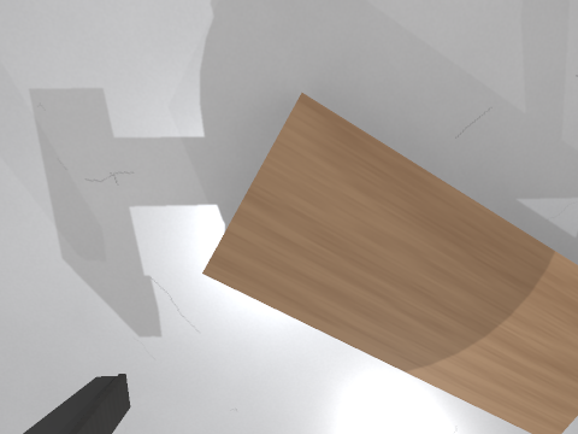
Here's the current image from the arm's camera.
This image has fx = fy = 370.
The Euclidean distance from the gripper fingertips to the block is 30 mm.
The left/right displacement of point [562, 48] relative to the tool tip is 48 mm right.
Expressed in the hand's own frame, the displacement to point [201, 162] is 40 mm left, 51 mm up and 18 mm forward.
Relative to where the jaws point in the wrist view, point [562, 48] is 78 mm up.
Point [562, 48] lies ahead of the gripper tips, along the gripper axis, by 22 mm.
